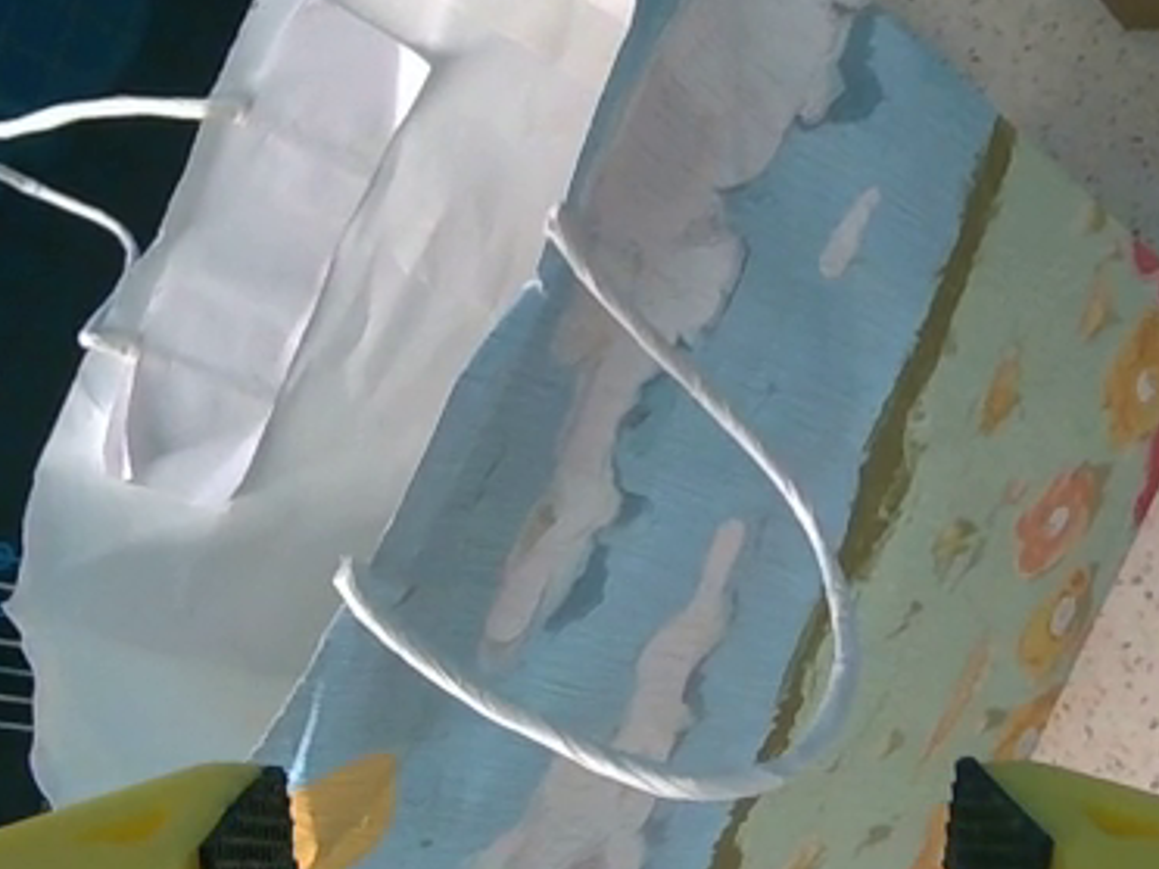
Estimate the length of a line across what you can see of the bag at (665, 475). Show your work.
Actual size ~ 28.0 cm
Opposite edges: (161, 233), (1062, 666)
Apparent size = sqrt((1062 - 161)**2 + (666 - 233)**2) = 1000 px
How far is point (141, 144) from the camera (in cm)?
82.7
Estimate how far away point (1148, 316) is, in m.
0.332
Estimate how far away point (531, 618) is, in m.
0.235
